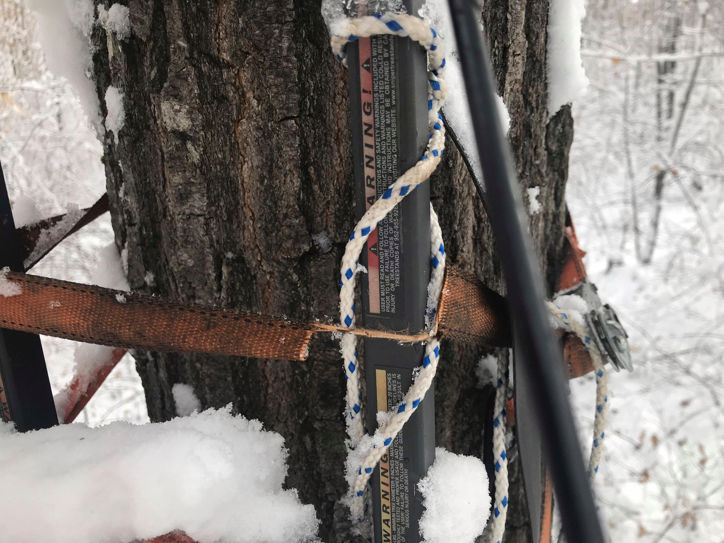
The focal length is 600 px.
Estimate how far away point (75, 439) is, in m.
0.359
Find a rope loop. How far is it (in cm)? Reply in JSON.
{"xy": [371, 223], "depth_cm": 29.5}
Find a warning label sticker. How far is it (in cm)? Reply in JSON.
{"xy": [381, 169], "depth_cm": 29.3}
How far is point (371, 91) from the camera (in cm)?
28.0
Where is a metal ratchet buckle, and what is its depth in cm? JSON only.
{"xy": [605, 328], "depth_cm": 40.1}
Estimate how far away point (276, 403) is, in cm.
40.6
